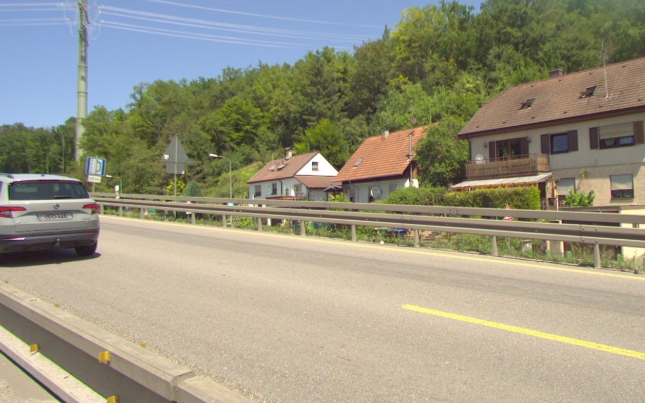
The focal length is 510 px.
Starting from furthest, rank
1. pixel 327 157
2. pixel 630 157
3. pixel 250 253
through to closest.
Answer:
pixel 327 157 → pixel 630 157 → pixel 250 253

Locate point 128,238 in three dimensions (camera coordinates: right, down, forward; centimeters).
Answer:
(-319, 59, 897)

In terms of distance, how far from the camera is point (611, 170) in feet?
88.1

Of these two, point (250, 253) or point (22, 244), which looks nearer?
point (22, 244)

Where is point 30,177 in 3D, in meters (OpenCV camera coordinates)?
(-4.66, -0.39, 8.76)

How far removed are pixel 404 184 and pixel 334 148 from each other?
1192 inches

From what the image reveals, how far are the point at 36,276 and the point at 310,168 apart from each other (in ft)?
166

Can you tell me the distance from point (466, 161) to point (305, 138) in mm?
38688

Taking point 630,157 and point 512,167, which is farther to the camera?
point 512,167

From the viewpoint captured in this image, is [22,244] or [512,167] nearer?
[22,244]

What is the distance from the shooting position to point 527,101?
109 feet

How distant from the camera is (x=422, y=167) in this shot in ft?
125

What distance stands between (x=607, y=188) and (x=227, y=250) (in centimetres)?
2392

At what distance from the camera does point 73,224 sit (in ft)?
27.8

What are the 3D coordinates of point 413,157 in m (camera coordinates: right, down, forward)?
(7.47, -3.50, 41.33)

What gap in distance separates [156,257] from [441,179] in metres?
30.2

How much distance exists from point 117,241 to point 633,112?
26427mm

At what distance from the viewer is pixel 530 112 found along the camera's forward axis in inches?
1249

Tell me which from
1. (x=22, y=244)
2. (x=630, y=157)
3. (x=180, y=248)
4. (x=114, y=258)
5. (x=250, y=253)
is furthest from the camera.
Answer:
(x=630, y=157)

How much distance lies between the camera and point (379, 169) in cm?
4444

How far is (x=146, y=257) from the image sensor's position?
10.4 m

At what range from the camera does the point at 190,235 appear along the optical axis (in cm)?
1447

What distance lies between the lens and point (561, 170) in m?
29.2
